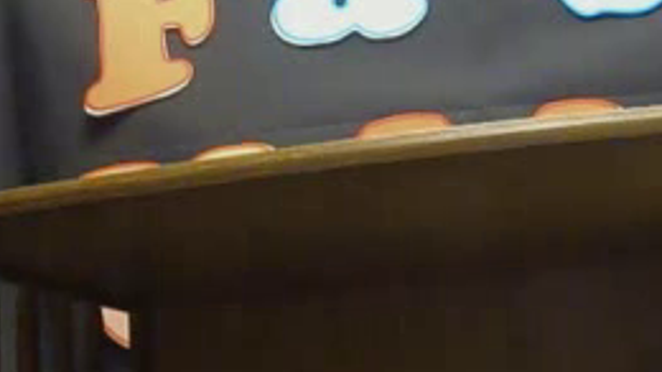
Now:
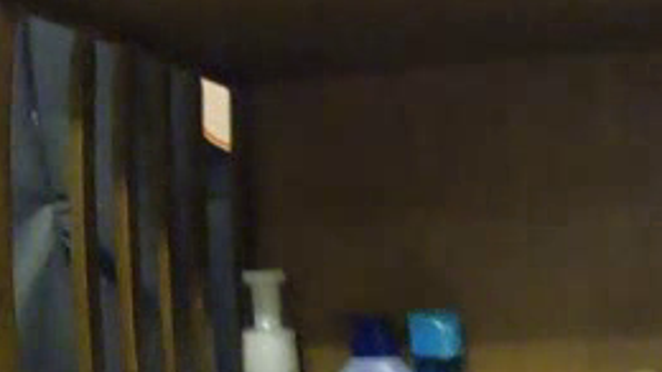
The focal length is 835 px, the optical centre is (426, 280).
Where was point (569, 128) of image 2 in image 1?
[452, 348]
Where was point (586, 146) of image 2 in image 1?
[469, 365]
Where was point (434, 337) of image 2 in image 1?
out of view
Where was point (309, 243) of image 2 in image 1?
out of view
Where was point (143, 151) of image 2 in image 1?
out of view
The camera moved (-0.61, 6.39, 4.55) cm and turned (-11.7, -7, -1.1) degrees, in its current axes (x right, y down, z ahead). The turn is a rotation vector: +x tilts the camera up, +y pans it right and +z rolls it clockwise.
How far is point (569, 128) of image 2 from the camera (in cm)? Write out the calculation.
Same point in image 1: (452, 348)
Lens distortion: too large to triangulate
Depth ≈ 66.4 cm
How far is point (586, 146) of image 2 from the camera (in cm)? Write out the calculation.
Same point in image 1: (469, 365)
Lens distortion: too large to triangulate
Depth ≈ 66.2 cm
